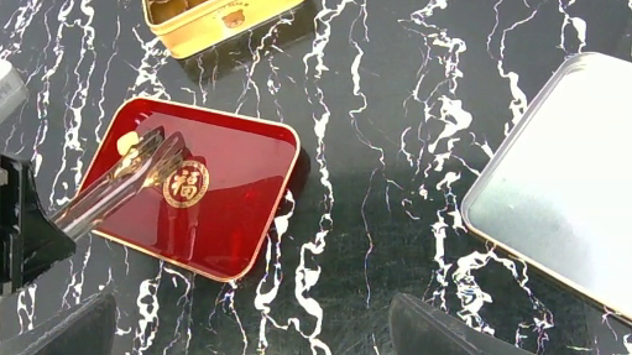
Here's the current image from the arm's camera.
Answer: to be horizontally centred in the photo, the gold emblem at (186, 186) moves right.
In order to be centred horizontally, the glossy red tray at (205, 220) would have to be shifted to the right.
